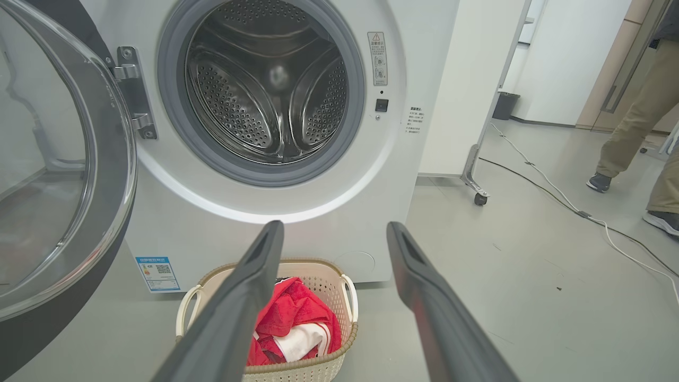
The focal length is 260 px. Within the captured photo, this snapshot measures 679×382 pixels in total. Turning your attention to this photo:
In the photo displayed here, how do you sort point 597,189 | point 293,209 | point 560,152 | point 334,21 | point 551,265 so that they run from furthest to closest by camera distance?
1. point 560,152
2. point 597,189
3. point 551,265
4. point 293,209
5. point 334,21

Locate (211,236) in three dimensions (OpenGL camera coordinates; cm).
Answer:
(-26.7, -6.7, -53.8)

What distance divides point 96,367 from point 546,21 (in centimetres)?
416.9

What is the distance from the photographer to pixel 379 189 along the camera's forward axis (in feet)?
1.752

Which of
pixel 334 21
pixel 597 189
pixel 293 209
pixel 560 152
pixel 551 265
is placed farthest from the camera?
pixel 560 152

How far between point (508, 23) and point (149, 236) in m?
1.349

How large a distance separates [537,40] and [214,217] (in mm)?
3784

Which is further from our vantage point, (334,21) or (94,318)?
(94,318)

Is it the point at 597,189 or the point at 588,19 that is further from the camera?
the point at 588,19

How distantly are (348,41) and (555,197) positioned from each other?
1492 millimetres

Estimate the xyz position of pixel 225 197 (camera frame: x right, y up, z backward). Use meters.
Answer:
(-0.224, 0.014, -0.509)

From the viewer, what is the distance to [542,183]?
1.503m

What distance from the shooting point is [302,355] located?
48.5 centimetres

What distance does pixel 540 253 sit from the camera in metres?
0.918

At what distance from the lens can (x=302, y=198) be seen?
0.530 meters

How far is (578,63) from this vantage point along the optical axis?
288.0cm

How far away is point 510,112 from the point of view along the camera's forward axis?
319.2 centimetres

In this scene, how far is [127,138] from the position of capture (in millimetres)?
304

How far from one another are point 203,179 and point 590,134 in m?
4.269

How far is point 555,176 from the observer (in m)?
1.639

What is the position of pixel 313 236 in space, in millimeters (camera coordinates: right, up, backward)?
(-59, -72, -582)

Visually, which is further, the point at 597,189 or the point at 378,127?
the point at 597,189

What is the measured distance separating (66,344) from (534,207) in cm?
169.0
